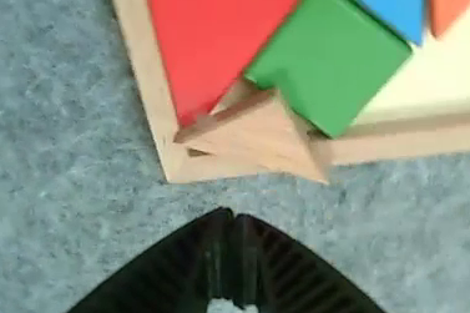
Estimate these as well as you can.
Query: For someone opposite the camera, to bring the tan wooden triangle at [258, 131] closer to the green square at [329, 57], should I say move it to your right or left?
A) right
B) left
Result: B
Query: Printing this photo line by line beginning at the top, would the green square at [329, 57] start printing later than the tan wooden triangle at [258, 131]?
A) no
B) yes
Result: A
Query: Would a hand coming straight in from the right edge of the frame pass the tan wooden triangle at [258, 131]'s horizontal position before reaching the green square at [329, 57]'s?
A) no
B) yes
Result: A
